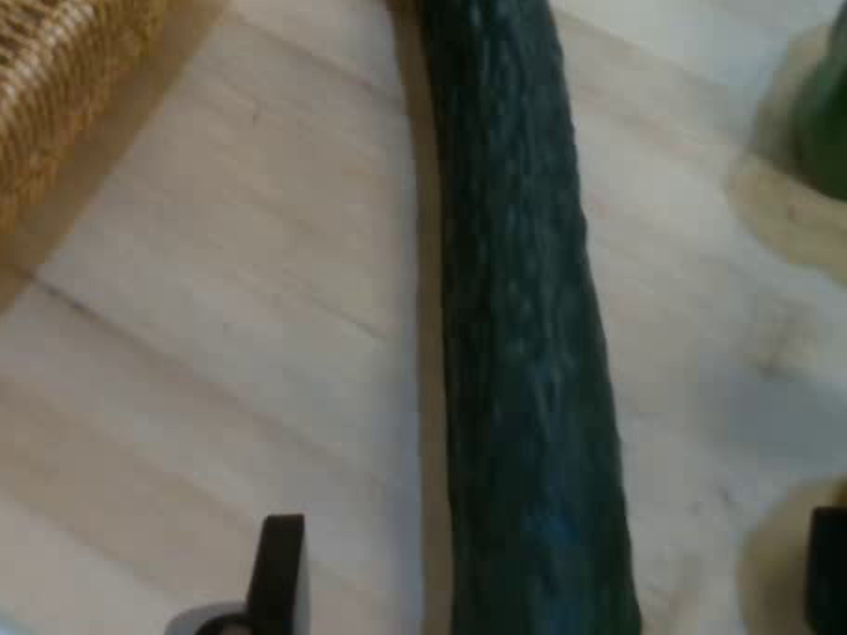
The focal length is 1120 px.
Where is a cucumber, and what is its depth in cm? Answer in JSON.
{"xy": [547, 608], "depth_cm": 21.9}
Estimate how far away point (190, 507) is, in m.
0.263
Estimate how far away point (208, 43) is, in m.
0.312
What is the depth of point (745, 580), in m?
0.258
